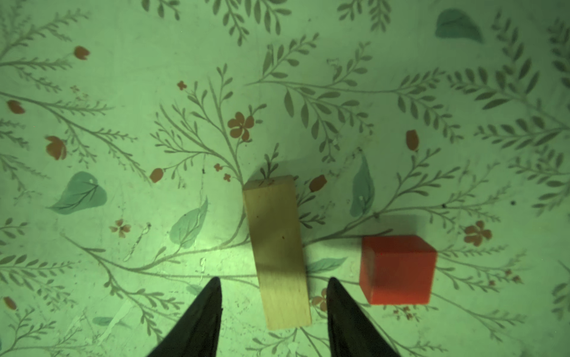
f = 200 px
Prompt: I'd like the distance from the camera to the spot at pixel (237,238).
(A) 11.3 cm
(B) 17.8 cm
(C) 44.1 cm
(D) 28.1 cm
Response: A

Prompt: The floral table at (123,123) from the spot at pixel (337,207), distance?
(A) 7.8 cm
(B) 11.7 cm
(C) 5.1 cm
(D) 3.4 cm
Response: B

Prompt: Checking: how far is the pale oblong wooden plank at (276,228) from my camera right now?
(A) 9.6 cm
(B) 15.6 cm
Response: A

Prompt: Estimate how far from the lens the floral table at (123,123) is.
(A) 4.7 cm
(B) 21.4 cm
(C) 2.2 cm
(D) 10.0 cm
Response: D

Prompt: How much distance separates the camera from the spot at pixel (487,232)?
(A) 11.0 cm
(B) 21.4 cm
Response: A

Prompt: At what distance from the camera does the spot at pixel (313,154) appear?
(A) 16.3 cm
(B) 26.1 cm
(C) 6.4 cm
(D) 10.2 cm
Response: D

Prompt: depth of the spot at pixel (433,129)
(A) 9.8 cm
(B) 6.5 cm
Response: A

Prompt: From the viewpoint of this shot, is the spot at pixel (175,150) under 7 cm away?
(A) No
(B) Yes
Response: A

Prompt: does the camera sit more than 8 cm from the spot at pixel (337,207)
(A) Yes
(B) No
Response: A

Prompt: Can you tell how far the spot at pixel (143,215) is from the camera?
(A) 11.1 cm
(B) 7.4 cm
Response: A

